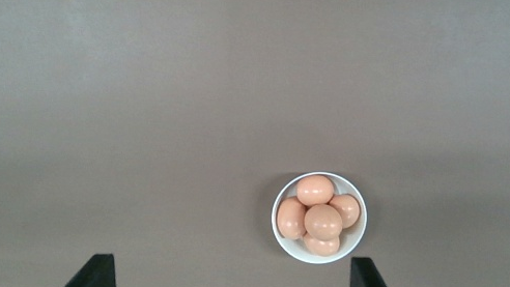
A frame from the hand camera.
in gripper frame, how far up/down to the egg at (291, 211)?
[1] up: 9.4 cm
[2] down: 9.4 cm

2

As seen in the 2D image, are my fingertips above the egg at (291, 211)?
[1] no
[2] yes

1

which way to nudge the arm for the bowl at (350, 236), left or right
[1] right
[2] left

1

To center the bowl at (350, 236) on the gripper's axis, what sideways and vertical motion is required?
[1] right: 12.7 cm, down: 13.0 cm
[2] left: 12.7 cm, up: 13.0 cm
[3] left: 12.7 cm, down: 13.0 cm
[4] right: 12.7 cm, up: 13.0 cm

1

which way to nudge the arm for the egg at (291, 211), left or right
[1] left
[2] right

2

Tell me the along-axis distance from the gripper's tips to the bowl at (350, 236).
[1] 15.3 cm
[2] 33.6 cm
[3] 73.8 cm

2

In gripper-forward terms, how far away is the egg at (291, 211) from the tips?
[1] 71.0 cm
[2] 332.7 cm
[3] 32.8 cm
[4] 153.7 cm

3

